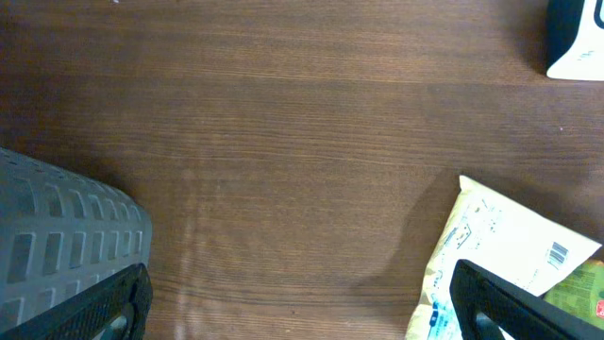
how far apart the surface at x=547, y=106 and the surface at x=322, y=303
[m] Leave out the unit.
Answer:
0.362
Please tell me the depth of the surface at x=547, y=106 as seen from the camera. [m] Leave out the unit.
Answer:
0.372
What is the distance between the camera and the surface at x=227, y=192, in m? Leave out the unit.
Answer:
0.366
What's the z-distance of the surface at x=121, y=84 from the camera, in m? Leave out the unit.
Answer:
0.394
